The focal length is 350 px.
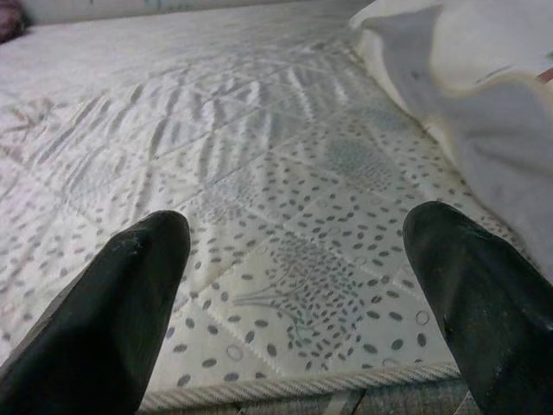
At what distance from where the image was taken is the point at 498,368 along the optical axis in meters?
0.063

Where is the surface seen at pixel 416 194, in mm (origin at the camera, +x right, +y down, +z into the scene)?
(136, -12, 343)

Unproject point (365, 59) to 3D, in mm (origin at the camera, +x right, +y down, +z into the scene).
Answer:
(152, -255, 604)

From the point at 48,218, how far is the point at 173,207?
0.125m

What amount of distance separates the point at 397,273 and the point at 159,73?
625 millimetres

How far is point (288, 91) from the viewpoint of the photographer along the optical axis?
57.6 cm

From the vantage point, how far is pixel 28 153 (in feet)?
1.537

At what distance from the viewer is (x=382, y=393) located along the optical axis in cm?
20.5

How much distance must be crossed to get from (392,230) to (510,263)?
243 mm

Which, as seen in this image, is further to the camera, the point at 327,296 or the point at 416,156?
the point at 416,156

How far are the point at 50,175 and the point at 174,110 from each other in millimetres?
203

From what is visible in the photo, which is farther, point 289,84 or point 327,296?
point 289,84

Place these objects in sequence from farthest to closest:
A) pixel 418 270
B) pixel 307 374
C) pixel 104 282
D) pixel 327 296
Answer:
pixel 327 296 → pixel 307 374 → pixel 418 270 → pixel 104 282

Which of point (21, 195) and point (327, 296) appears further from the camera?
point (21, 195)

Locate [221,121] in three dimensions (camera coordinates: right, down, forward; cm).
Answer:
(-7.9, -12.1, 49.8)

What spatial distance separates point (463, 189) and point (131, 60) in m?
0.750

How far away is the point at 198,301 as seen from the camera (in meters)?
0.255

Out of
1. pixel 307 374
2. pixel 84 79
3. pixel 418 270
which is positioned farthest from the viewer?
pixel 84 79

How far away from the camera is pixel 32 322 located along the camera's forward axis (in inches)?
9.93

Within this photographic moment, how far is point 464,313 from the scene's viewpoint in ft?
0.239

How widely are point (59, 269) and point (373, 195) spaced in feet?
0.939

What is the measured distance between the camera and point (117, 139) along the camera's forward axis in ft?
1.564

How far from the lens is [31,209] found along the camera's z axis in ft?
1.190
